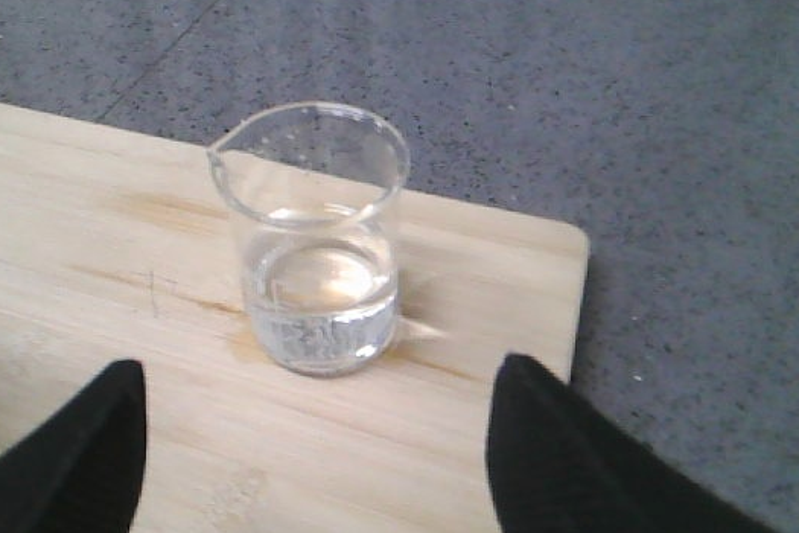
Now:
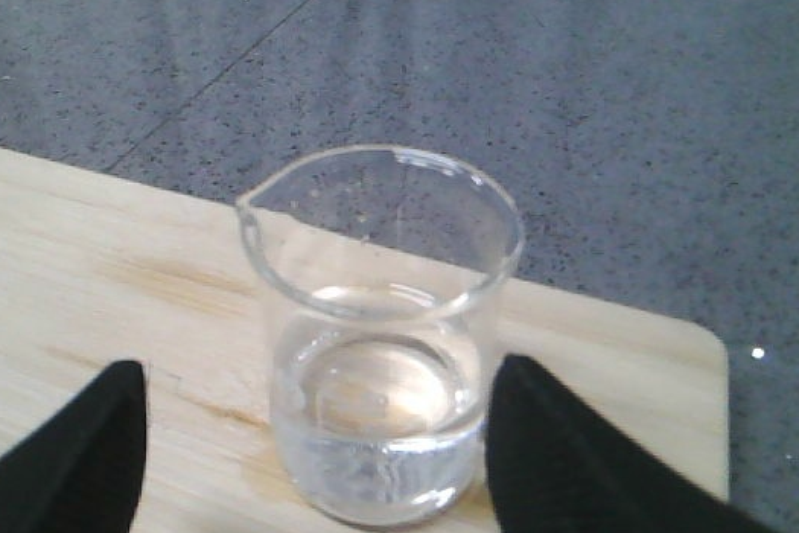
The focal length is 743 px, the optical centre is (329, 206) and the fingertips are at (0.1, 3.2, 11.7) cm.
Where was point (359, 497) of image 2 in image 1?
[310, 355]
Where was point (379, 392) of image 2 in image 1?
[322, 282]
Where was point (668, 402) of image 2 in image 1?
[540, 281]
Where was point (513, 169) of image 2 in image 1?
[444, 104]
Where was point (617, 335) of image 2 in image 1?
[507, 235]
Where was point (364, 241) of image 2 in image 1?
[305, 172]
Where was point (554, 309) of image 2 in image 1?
[461, 218]
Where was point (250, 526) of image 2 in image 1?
[233, 379]
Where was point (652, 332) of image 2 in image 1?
[534, 232]
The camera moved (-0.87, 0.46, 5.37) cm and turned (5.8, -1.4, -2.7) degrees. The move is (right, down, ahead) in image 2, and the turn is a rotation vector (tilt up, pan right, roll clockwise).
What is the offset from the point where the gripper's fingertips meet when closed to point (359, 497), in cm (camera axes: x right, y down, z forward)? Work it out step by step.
Same point in image 1: (310, 355)
Lens distortion: small
With the camera's turn undone = (310, 355) rotated by (-5.8, 1.4, 2.7) degrees = (319, 434)
Disparity in y = 434 - 497 = -63 px
Pixels from centre = 434 - 206 = 228 px
Depth = (focal length * move down - pixels from centre * move ahead) / disparity = (743 * 0.46 - 228 * 5.37) / (-63) = (341.78 - 1224.36) / (-63) = -882.58 / (-63) = 14.0 cm
Right of the camera = (x - centre x) * depth / focal length = (359 - 329) * 14.0 / 743 = 0.6 cm
Down from the camera = (y - centre y) * depth / focal length = (497 - 206) * 14.0 / 743 = 5.5 cm
Offset = (right, down, depth) - fingertips = (0.6, 5.5, 14.0) - (0.1, 3.2, 11.7) = (0.5, 2.3, 2.3) cm
Between the fingers? no
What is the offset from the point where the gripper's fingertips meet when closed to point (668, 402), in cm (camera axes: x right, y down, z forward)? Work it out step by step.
Same point in image 1: (540, 281)
Lens distortion: small
With the camera's turn undone = (540, 281) rotated by (-5.8, 1.4, 2.7) degrees = (558, 369)
Disparity in x = 558 - 668 = -110 px
Pixels from centre = 558 - 329 = 229 px
Depth = (focal length * move right - pixels from centre * move ahead) / disparity = (743 * (-0.87) - 229 * 5.37) / (-110) = (-646.41 - 1229.73) / (-110) = -1876.14 / (-110) = 17.1 cm
Right of the camera = (x - centre x) * depth / focal length = (668 - 329) * 17.1 / 743 = 7.8 cm
Down from the camera = (y - centre y) * depth / focal length = (402 - 206) * 17.1 / 743 = 4.5 cm
Offset = (right, down, depth) - fingertips = (7.8, 4.5, 17.1) - (0.1, 3.2, 11.7) = (7.7, 1.3, 5.4) cm
Between the fingers? no
